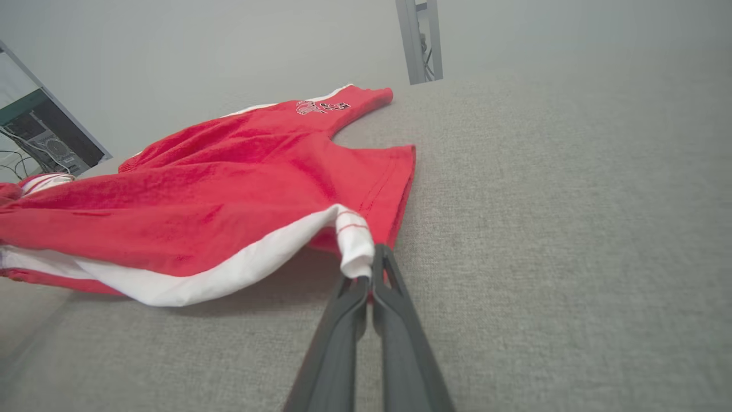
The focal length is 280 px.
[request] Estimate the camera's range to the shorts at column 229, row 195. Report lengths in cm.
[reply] 19.5cm.
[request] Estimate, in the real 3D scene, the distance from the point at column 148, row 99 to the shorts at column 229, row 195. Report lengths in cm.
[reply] That's roughly 77.2cm.
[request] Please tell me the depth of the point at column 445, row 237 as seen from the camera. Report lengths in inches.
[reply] It's 5.9in away.
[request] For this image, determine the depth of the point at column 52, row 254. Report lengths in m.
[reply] Approximately 0.180m.
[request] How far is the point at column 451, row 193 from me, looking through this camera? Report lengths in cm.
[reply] 17.1cm from the camera.
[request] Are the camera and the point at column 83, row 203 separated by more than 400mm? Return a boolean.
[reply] false
